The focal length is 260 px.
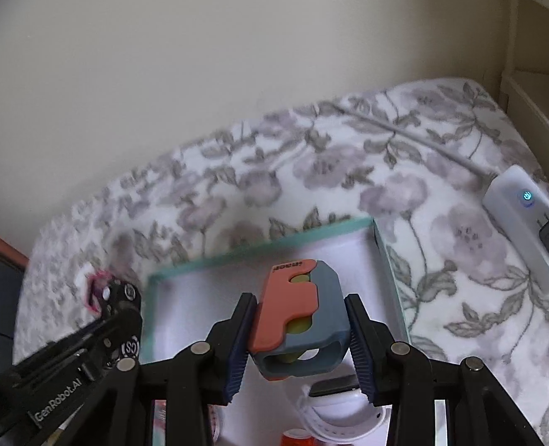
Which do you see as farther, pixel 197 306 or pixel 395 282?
pixel 197 306

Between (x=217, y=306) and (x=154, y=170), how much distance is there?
29.1 cm

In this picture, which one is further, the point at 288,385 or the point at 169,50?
the point at 169,50

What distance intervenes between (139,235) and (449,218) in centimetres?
38.3

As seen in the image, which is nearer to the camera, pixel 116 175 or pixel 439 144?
pixel 439 144

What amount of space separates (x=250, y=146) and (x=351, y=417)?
32.2 cm

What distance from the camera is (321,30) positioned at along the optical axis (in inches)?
10.30

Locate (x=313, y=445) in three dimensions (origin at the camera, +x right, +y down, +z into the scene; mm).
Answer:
(24, 158, 131)

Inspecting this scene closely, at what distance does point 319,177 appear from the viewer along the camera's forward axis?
0.865ft

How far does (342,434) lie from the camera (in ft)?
0.423

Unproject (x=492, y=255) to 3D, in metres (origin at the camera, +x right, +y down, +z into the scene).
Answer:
(0.182, 0.026, 0.157)

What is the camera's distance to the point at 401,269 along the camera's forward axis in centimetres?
18.7

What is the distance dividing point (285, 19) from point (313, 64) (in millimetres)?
76

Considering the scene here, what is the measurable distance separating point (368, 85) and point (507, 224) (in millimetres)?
269

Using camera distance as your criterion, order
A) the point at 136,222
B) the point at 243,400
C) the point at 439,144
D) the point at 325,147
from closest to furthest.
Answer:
the point at 243,400, the point at 439,144, the point at 325,147, the point at 136,222

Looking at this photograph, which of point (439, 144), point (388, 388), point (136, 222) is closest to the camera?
point (388, 388)

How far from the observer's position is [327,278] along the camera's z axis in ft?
0.396

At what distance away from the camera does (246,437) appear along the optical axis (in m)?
0.159

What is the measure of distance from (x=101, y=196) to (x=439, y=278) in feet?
1.977

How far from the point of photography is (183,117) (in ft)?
1.228

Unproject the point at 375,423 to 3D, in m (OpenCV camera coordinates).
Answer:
(0.065, 0.135, 0.124)

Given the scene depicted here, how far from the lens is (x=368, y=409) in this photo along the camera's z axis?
0.462 feet

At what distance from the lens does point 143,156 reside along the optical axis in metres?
0.436
